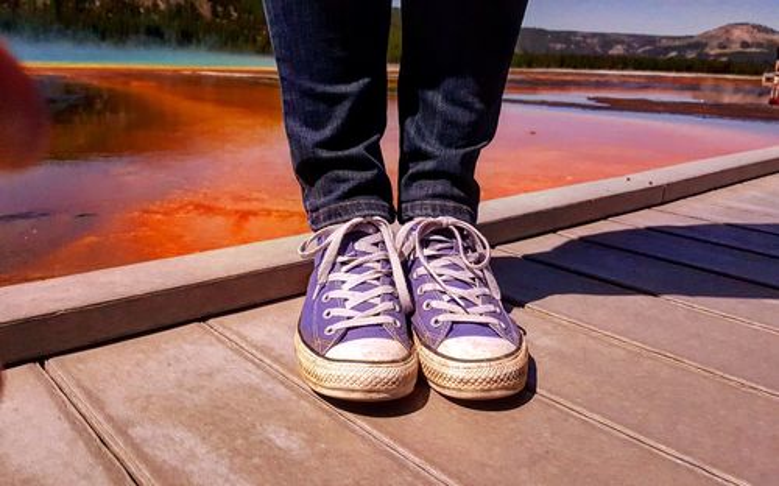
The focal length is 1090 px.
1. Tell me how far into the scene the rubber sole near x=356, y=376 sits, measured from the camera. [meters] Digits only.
0.95
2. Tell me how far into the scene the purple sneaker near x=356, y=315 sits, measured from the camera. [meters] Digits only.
1.01
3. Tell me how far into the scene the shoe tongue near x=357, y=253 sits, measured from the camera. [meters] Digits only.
1.06
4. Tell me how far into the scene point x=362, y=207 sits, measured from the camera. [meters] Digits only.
1.08
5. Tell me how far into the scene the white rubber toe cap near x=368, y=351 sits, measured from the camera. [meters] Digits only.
0.97
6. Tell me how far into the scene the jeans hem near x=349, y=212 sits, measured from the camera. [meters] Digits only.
1.07
